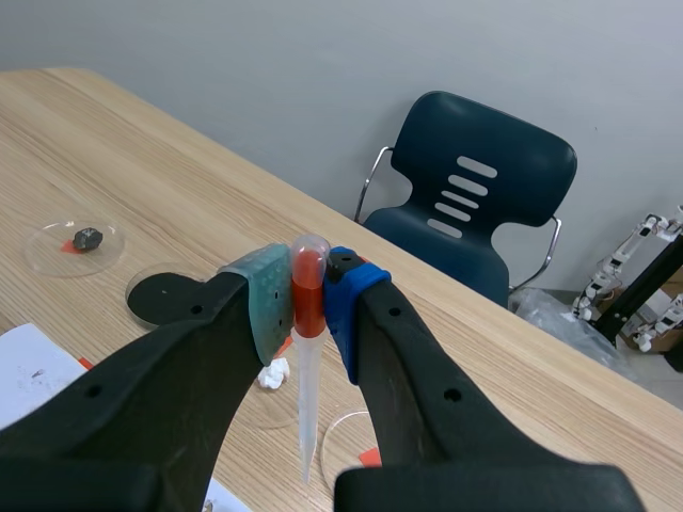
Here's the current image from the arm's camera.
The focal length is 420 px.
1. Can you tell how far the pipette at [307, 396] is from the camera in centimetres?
14 centimeters.
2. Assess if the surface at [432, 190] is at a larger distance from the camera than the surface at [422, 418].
Yes.
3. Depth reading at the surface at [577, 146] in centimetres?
129 centimeters.
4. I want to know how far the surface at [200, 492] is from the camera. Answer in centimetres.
8 centimeters.
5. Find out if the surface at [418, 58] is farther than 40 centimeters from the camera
Yes.
